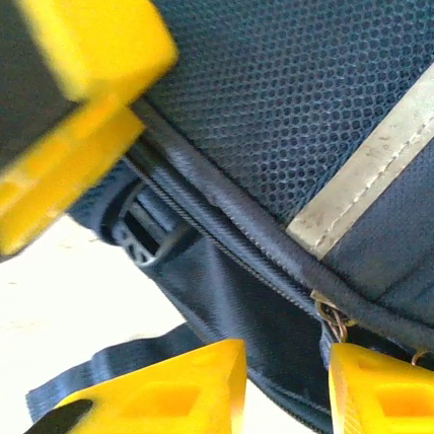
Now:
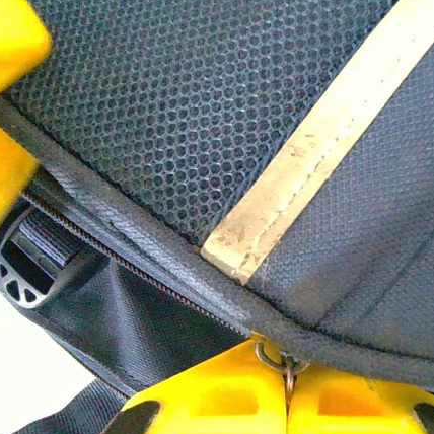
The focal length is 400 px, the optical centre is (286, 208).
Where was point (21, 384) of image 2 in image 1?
[139, 311]
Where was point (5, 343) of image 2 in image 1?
[129, 275]
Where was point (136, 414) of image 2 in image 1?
on the gripper
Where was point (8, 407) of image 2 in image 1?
[129, 327]
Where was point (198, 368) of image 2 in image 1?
on the gripper
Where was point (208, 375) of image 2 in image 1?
on the gripper
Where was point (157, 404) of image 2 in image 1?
on the gripper
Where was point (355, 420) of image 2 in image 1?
on the gripper
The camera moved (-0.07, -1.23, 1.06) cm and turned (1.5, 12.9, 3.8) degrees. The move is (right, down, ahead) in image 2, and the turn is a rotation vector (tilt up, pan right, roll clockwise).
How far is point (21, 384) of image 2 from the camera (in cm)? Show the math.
Same point in image 1: (139, 311)
Lens distortion: small
Corrected for the turn = (139, 311) rotated by (-1.5, -12.9, -3.8) degrees = (33, 349)
Parallax in y = 349 - 384 = -35 px
Pixels from centre = 349 - 208 = 141 px
Depth = (focal length · move down - pixels from centre · move ahead) / parallax = (400 · (-1.23) - 141 · 1.06) / (-35) = (-492 - 149.46) / (-35) = -641.46 / (-35) = 18.3 cm
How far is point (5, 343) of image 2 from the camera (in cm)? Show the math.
Same point in image 1: (129, 275)
Lens distortion: small
Corrected for the turn = (129, 275) rotated by (-1.5, -12.9, -3.8) degrees = (18, 310)
Parallax in y = 310 - 343 = -33 px
Pixels from centre = 310 - 208 = 102 px
Depth = (focal length · move down - pixels from centre · move ahead) / parallax = (400 · (-1.23) - 102 · 1.06) / (-33) = (-492 - 108.12) / (-33) = -600.12 / (-33) = 18.2 cm
